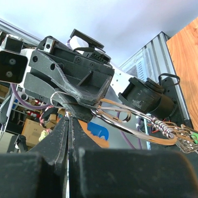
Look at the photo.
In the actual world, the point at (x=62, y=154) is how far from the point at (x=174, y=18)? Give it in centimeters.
Straight line: 68.9 cm.
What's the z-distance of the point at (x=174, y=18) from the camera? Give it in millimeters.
The camera is 636 mm from the point at (x=174, y=18).
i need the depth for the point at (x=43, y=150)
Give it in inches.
2.9 in from the camera.
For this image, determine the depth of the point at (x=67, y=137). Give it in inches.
About 3.8 in from the camera.
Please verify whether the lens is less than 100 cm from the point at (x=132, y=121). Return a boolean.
True
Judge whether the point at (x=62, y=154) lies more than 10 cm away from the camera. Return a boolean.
False
